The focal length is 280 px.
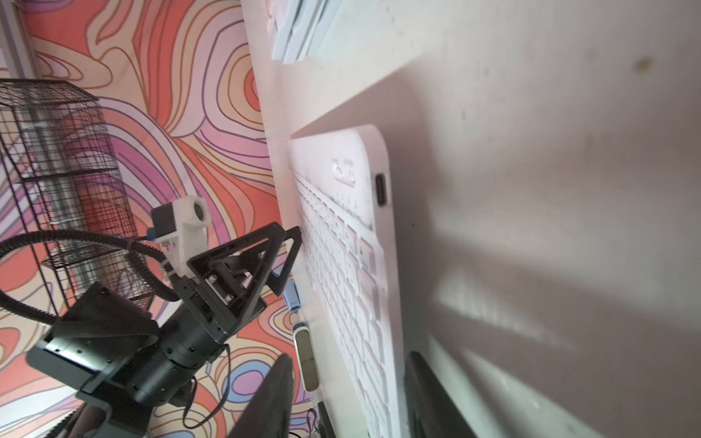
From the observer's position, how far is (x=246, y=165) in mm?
591

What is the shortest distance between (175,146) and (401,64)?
23.29 inches

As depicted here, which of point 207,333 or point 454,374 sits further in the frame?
point 207,333

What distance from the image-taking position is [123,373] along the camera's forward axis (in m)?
0.264

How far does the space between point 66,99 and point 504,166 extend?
67.3 cm

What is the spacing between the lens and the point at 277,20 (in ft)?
0.419

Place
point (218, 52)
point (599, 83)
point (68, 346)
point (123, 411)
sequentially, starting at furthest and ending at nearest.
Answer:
point (218, 52), point (123, 411), point (68, 346), point (599, 83)

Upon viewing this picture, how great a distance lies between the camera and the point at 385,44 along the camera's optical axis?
8.8 cm

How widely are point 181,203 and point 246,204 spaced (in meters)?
0.313

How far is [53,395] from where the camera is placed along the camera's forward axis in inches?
20.71

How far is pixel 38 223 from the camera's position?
0.459 m

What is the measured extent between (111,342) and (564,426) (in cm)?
32.3

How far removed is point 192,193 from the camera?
565 millimetres

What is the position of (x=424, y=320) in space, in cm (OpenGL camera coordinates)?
(3.0, -3.8, -11.3)

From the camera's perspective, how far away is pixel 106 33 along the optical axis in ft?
1.582

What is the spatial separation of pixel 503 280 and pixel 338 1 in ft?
0.370

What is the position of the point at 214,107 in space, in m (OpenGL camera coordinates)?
(-0.276, 0.212, -0.557)

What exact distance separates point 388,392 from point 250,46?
614 millimetres

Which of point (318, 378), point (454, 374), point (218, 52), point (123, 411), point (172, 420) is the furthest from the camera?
point (172, 420)

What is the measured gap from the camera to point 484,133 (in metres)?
0.064

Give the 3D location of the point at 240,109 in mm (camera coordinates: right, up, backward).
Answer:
(-230, 213, -572)

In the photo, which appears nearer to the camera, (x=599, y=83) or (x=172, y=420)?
(x=599, y=83)

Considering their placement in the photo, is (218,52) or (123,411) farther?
(218,52)
